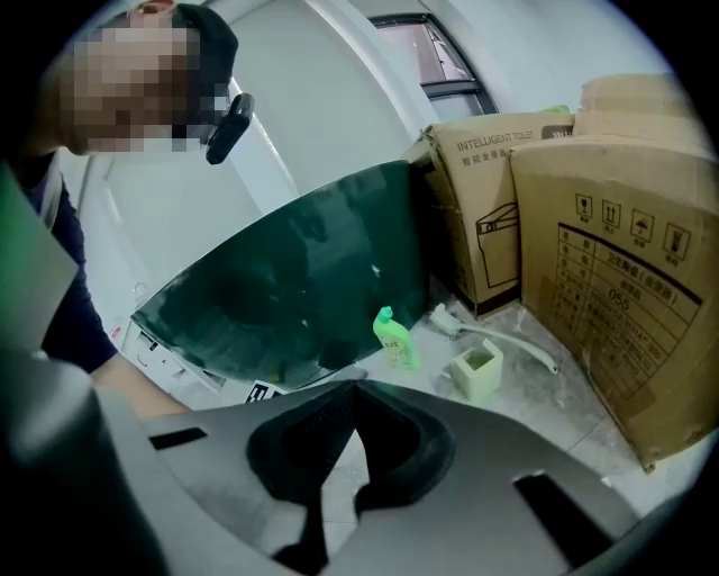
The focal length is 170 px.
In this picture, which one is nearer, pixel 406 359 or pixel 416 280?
pixel 406 359

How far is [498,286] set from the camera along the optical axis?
41.4cm

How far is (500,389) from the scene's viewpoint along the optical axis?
30.1 centimetres

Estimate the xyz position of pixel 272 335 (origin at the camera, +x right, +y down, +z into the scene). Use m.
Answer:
(-0.229, 0.108, 0.410)

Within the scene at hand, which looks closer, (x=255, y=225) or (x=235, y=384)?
(x=255, y=225)

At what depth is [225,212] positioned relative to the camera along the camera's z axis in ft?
2.942

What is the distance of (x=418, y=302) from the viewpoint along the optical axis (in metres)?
0.538

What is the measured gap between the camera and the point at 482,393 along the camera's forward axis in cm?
30.7

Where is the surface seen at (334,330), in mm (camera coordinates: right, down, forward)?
(-73, 101, 469)

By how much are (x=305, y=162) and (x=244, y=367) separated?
108.0 centimetres

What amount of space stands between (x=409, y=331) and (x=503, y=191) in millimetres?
485

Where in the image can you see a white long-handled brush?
(536, 352)

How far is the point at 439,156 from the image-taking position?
0.911ft

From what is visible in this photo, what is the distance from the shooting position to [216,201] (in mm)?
856

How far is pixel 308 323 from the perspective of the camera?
42.9cm

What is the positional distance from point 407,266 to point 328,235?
0.228 meters

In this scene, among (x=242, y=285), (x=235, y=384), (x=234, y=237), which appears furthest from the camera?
(x=235, y=384)

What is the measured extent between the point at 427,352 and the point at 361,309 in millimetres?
245
